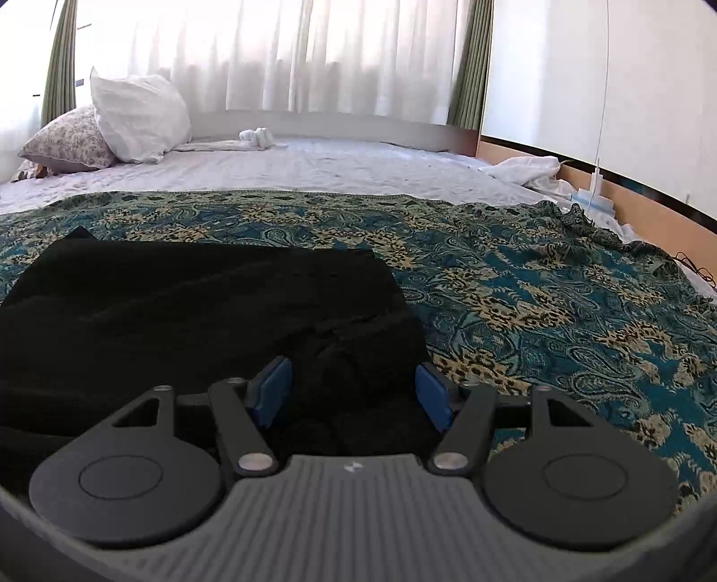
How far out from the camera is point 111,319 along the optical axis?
15.9 centimetres

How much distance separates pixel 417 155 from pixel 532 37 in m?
0.77

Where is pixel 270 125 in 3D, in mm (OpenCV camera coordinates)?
(-403, -768, 1452)

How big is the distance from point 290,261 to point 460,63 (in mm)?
1772

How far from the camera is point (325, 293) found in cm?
20.1

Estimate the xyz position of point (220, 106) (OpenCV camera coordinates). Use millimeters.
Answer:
(-641, -859, 1354)

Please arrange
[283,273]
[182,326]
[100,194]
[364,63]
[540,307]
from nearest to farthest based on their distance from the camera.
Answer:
1. [182,326]
2. [283,273]
3. [540,307]
4. [100,194]
5. [364,63]

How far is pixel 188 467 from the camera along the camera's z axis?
51mm

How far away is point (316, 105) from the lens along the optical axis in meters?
1.45

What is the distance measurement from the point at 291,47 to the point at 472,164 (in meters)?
1.01

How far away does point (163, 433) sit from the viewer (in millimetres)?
60

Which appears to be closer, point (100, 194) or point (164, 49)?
point (100, 194)

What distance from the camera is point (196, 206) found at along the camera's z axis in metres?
0.46

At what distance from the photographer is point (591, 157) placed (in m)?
0.82

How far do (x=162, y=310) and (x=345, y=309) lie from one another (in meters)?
0.11

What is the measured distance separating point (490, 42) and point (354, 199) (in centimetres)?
145.2

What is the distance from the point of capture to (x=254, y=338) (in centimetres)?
16.4

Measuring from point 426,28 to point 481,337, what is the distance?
1762mm

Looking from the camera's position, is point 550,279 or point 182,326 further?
point 550,279

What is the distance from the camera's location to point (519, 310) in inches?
10.74

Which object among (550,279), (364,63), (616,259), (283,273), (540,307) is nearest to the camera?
(283,273)

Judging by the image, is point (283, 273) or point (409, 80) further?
point (409, 80)

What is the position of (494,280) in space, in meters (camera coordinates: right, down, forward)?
(0.143, -0.005, 0.322)
